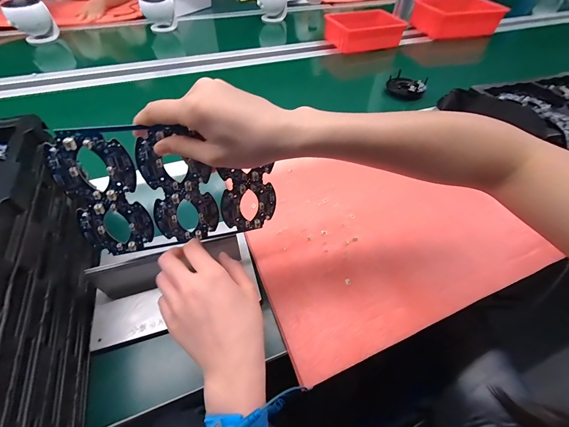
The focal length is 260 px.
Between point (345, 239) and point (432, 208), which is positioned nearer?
point (345, 239)

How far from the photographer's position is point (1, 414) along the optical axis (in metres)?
0.19

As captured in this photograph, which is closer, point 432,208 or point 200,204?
point 200,204

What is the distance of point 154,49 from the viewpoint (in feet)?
3.61

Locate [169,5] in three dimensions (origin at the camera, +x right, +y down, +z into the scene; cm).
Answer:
(-43.5, -78.4, 99.9)

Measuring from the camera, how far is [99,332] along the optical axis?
316mm

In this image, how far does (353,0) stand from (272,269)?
1.67 m

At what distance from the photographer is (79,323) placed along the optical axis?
0.31 metres

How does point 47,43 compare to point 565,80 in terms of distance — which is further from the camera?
point 47,43

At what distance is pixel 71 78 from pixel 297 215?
868 mm

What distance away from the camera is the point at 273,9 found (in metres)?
1.13

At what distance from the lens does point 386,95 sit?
77.2 centimetres

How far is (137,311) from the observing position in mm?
334

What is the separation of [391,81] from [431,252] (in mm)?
570

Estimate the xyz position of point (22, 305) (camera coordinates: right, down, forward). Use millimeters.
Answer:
(-231, 81, 234)

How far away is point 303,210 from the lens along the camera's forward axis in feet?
1.44

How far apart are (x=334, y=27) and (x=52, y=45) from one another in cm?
102.9

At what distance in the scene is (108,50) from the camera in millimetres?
1428

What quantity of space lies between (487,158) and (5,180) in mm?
475

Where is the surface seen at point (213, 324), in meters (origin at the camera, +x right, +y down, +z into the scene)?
(-0.062, 0.097, 0.230)

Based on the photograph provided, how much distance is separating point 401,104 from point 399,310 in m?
0.64

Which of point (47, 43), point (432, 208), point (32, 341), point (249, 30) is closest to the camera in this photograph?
point (32, 341)

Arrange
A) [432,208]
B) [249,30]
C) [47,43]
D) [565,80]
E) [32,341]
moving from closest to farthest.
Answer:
[32,341] < [432,208] < [565,80] < [47,43] < [249,30]
